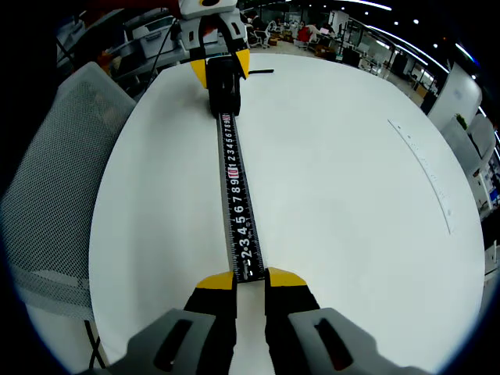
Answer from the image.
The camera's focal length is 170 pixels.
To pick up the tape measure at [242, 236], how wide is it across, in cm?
2.5cm.
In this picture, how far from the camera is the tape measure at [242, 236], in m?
0.132m.
